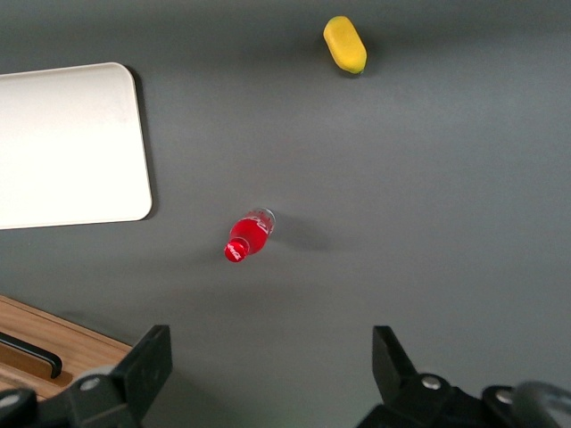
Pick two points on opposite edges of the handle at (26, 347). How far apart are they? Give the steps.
True size ~ 10.8 cm
Opposite edges: (7, 334), (61, 371)
Apparent size = sqrt((61 - 7)**2 + (371 - 334)**2) = 65 px
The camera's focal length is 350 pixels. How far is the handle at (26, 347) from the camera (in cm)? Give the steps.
Distance = focal length * true size / apparent size = 350 * 10.8 / 65 = 58.2 cm
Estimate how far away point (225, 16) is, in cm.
55.5
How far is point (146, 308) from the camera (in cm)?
65.6
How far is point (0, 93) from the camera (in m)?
0.602
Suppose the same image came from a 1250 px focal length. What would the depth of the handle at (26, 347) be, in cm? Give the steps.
Distance = focal length * true size / apparent size = 1250 * 10.8 / 65 = 207.7 cm
